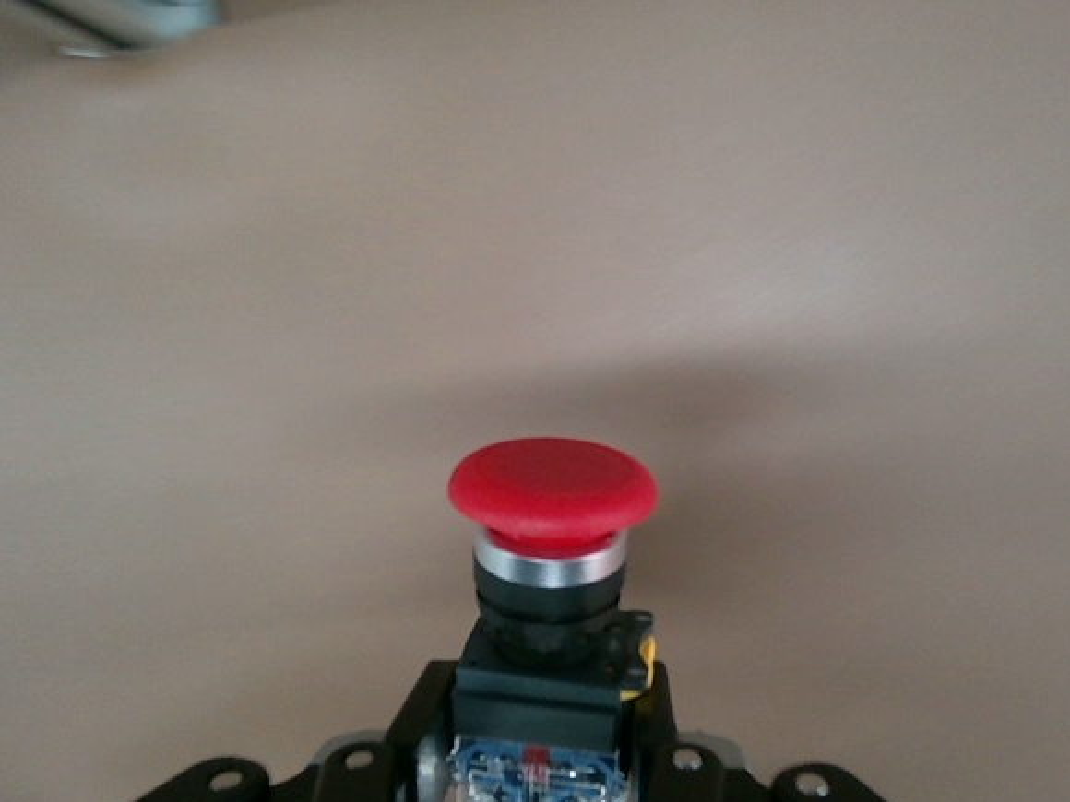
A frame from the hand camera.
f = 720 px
The red cap — how wide is it in reality? Answer in cm.
approx. 3.9 cm
Estimate the camera's range to the red cap. Answer in cm.
approx. 13.3 cm
